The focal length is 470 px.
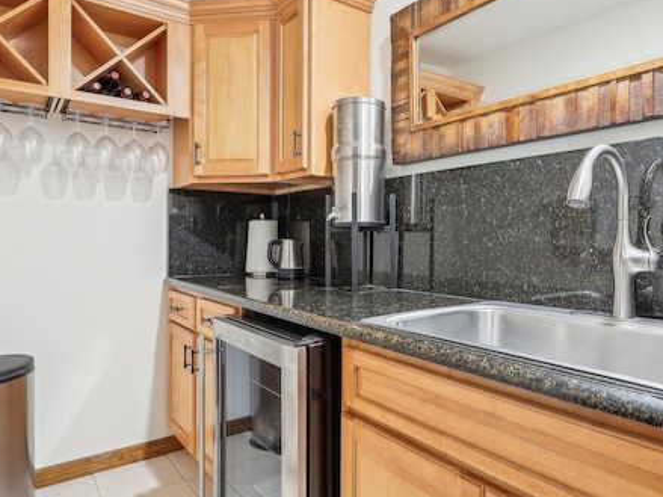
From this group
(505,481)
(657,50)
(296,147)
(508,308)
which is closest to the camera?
(505,481)

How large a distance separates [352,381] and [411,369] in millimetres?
227

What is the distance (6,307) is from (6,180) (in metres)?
0.56

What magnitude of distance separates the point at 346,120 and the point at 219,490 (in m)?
1.42

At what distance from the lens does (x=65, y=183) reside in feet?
7.60

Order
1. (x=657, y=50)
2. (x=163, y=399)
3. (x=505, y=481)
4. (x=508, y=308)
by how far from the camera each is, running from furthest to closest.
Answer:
(x=163, y=399)
(x=508, y=308)
(x=657, y=50)
(x=505, y=481)

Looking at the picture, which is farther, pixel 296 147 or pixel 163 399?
pixel 163 399

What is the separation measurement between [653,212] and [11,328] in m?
2.53

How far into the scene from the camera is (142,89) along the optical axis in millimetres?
2317

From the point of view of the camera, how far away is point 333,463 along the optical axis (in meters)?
1.27

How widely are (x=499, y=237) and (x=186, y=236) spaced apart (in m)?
1.73

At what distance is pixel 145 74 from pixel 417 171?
1.56 metres

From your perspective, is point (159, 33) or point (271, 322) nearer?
point (271, 322)

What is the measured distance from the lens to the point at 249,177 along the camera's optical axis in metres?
2.29

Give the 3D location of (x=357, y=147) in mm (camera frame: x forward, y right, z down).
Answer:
(1843, 104, -400)

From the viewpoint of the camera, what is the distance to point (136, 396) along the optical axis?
2544mm

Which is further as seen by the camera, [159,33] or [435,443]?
[159,33]

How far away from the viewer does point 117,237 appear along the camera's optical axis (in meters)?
2.46

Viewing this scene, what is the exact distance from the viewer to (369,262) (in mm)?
2076

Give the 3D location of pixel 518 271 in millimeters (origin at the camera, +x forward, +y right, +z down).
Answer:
(1462, 594, 71)

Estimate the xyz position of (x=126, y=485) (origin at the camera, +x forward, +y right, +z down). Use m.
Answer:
(2.31, -0.94, 1.09)

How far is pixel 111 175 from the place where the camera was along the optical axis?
2.42 m

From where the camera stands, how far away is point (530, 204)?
143cm
